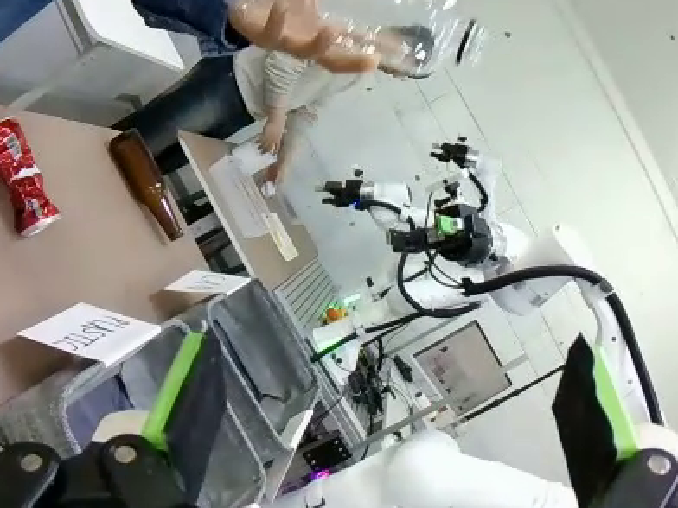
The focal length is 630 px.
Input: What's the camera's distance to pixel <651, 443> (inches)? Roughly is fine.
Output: Close to 4 in.
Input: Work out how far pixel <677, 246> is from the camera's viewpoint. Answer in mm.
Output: About 3265 mm from the camera.
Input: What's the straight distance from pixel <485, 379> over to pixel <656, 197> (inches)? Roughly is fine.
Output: Best guess: 62 in.
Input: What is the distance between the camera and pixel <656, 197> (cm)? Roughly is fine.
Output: Approximately 327 cm.
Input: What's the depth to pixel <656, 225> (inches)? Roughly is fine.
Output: Roughly 129 in from the viewpoint.
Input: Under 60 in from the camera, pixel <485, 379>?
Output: no
